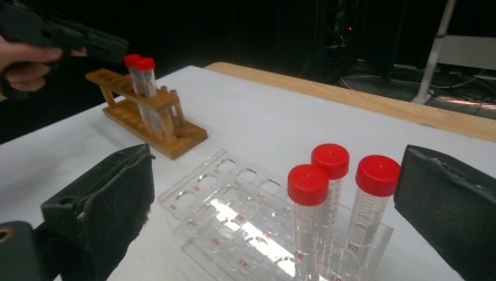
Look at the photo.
To reach the wooden rack located at (x=183, y=135), does the red screw cap located at (x=329, y=153) need to go left or right, judging by the image?
=> Left.
So the gripper opens to 0.045 m. Is the red screw cap located at (x=329, y=153) too wide for it? (Y/N)
=> N.
camera-relative depth of the wooden rack located at (x=183, y=135) versus the red screw cap located at (x=329, y=153): closer or farther?
=> Farther.
